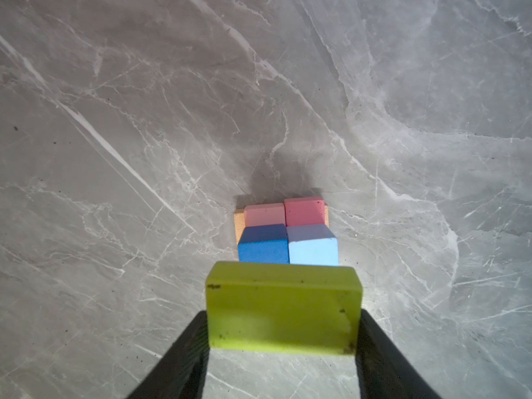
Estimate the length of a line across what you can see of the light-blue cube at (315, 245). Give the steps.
Actual size ≈ 2.9 cm
Edges: (288, 247), (337, 244)
Apparent size = √((337 - 288)² + (247 - 244)²) = 49 px
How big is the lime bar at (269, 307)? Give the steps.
Actual size ≈ 6.0 cm
Edges: (206, 305), (360, 311)
Apparent size = √((360 - 206)² + (311 - 305)²) = 154 px
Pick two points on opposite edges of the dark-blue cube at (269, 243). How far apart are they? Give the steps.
Actual size ≈ 2.9 cm
Edges: (238, 243), (288, 243)
Apparent size = 288 - 238 = 50 px
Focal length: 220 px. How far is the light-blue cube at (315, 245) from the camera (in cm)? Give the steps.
Distance = focal length × actual size / apparent size = 220 × 2.9 / 49 = 13.0 cm
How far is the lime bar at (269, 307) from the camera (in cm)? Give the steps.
Distance = focal length × actual size / apparent size = 220 × 6.0 / 154 = 8.6 cm
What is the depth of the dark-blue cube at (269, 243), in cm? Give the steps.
Distance = focal length × actual size / apparent size = 220 × 2.9 / 50 = 12.8 cm
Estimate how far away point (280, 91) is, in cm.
17.7
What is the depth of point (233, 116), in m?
0.178
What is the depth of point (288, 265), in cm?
9.6
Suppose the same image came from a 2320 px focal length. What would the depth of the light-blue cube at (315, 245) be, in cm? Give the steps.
Distance = focal length × actual size / apparent size = 2320 × 2.9 / 49 = 137.3 cm
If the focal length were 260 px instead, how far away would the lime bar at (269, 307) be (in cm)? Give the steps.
Distance = focal length × actual size / apparent size = 260 × 6.0 / 154 = 10.1 cm
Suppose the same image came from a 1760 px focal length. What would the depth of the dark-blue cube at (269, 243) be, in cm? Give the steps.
Distance = focal length × actual size / apparent size = 1760 × 2.9 / 50 = 102.1 cm
